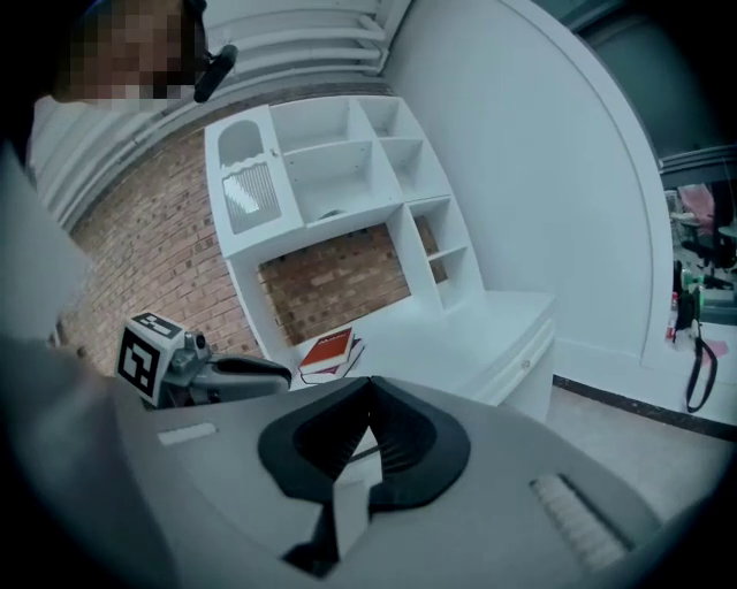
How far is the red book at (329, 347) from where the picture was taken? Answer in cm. It's 59.8 cm away.
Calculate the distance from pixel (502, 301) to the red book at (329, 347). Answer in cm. About 69.3 cm apart.
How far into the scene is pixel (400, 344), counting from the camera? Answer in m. Pixel (400, 344) sits about 0.611 m away.
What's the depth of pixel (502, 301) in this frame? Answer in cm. Depth: 60.6 cm.
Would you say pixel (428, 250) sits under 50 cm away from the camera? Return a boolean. false
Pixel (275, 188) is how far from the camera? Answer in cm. Close to 50.5 cm.
